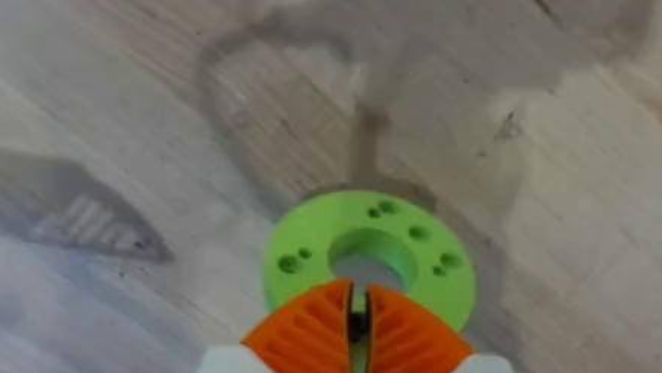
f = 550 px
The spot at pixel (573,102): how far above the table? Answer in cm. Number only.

0.0

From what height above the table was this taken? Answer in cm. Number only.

26.4

